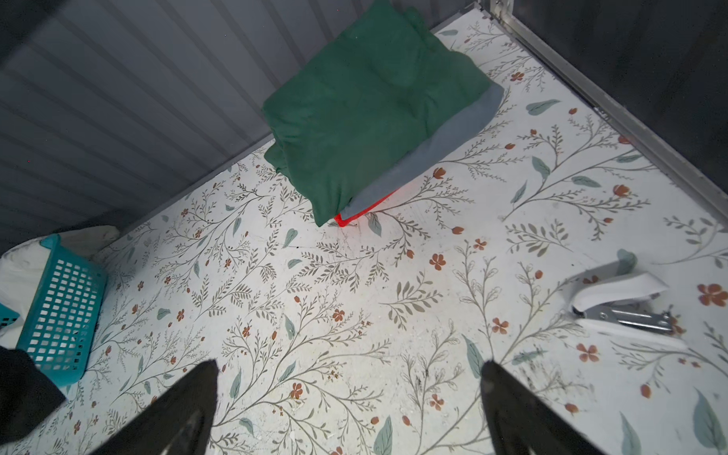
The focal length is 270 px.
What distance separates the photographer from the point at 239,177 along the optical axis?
0.48 metres

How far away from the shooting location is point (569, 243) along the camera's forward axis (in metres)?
0.26

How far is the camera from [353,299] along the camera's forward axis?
314 millimetres

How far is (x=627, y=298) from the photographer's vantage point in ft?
0.69

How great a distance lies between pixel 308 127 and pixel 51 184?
532mm

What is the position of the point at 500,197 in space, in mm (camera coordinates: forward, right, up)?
(295, 146, 31)

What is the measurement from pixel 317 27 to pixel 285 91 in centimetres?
12.4

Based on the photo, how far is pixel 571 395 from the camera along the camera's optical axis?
0.22 m

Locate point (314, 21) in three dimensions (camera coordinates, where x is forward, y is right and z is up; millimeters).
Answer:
(396, -76, 292)

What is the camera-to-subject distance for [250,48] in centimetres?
39.7

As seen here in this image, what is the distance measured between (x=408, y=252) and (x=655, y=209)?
0.707 feet

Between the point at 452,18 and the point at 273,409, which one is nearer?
the point at 273,409

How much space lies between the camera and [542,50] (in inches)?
15.67

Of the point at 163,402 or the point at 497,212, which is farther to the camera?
the point at 497,212

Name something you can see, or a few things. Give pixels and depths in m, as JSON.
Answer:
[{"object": "dark green t-shirt", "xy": [373, 104], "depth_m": 0.287}]

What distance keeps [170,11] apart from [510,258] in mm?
501

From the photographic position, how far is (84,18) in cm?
31.2

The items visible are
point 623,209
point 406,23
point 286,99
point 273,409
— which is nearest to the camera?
point 623,209
